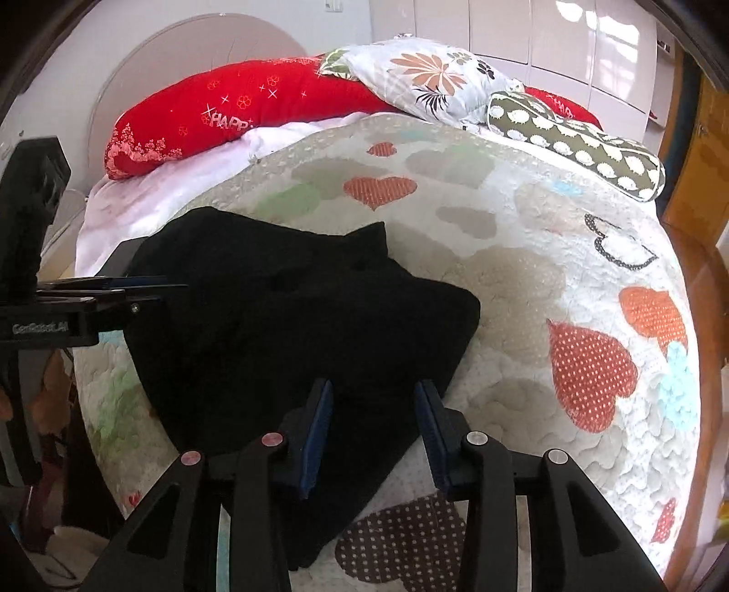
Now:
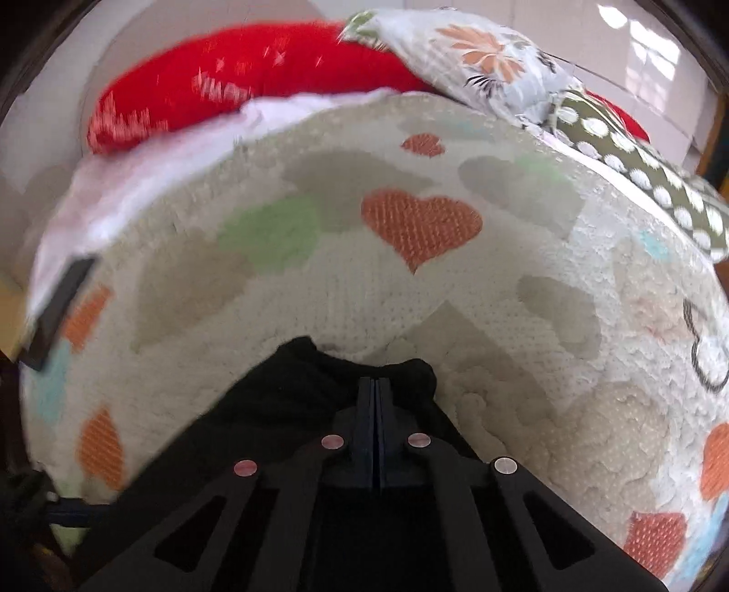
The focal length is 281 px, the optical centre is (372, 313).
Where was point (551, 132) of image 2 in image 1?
[487, 128]
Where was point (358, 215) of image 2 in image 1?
[342, 190]
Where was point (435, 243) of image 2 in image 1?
[386, 198]
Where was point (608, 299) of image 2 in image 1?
[507, 214]
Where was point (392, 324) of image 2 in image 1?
hidden
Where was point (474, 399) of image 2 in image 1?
[409, 254]
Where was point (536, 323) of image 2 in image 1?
[447, 225]
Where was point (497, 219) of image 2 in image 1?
[427, 183]
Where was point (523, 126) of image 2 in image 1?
[463, 127]
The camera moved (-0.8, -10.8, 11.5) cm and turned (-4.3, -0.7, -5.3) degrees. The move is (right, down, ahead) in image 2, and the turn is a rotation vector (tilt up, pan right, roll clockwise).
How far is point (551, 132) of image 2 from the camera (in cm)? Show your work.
In image 1: (487, 128)
Lens distortion: too large to triangulate
Depth by eye ≈ 33.0 cm
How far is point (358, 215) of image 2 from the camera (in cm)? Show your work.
In image 1: (342, 190)
Lens distortion: too large to triangulate
Depth by eye ≈ 20.1 cm
